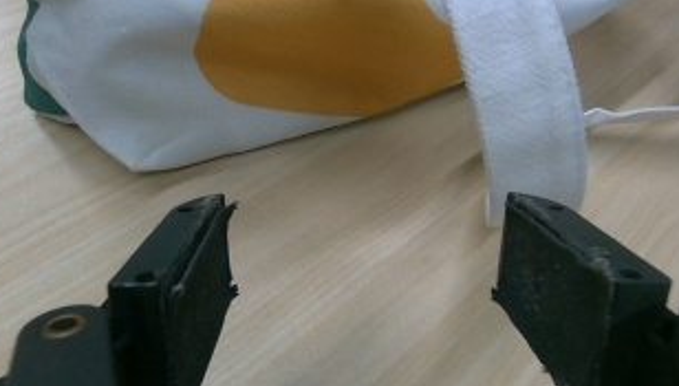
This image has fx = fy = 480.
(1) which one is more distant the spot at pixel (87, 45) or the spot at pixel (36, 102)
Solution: the spot at pixel (36, 102)
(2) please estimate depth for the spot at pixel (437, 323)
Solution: 6.4 inches
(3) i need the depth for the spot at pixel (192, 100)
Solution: 6.7 inches
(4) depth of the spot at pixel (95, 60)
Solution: 6.1 inches
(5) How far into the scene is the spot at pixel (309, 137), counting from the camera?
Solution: 8.3 inches
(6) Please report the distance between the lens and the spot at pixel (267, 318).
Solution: 6.2 inches
